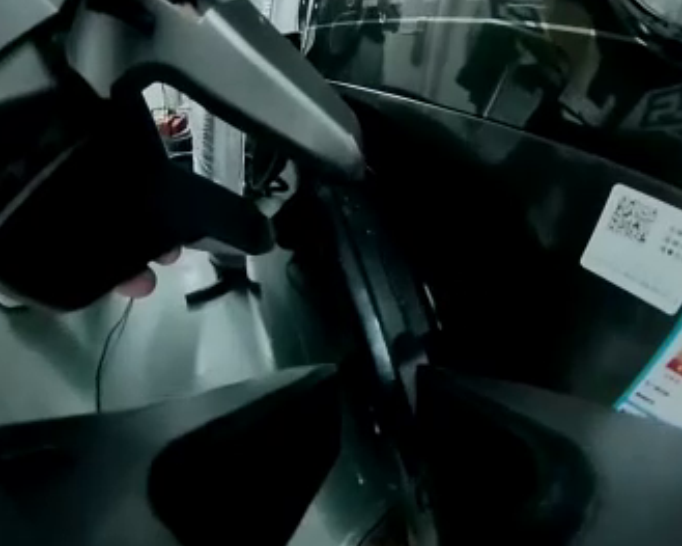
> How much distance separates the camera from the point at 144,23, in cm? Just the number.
6.4
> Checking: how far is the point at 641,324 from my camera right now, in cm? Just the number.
8.1
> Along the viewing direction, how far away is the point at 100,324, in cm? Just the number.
98.2
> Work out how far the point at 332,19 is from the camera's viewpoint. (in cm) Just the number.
18.9
